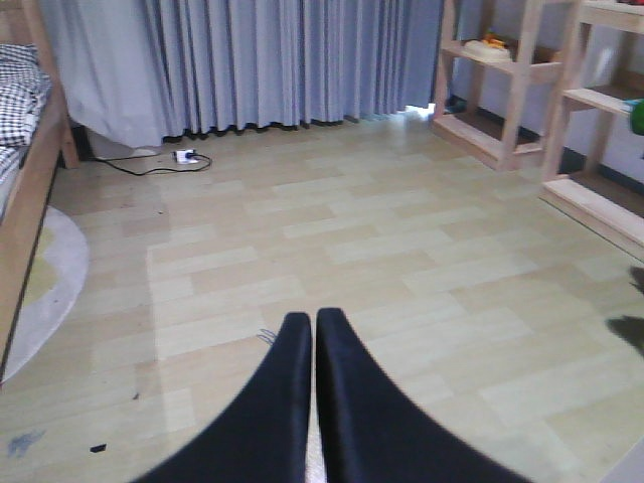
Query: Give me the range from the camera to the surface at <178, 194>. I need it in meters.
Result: Its depth is about 2.206 meters.
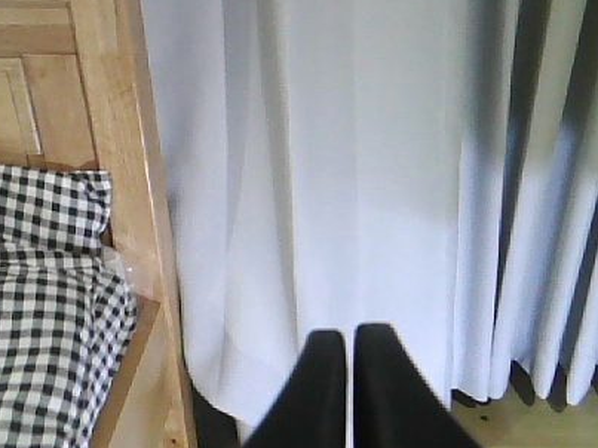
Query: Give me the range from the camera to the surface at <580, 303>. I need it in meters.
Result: Its depth is about 1.256 meters.
